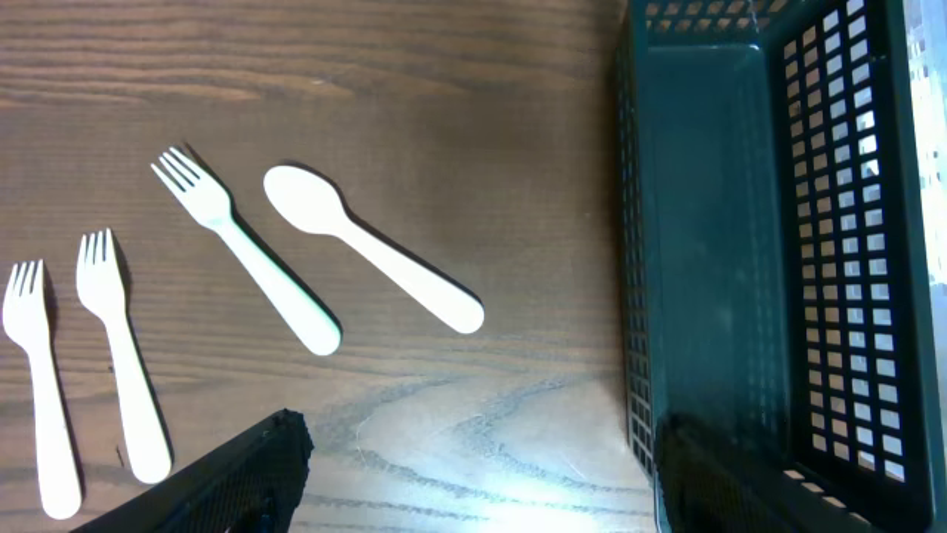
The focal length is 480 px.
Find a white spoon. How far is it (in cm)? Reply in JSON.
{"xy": [304, 197], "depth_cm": 30.3}
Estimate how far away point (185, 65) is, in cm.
31.2
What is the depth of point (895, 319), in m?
0.223
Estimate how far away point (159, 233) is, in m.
0.305
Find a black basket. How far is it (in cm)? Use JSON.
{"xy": [780, 338], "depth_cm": 29.6}
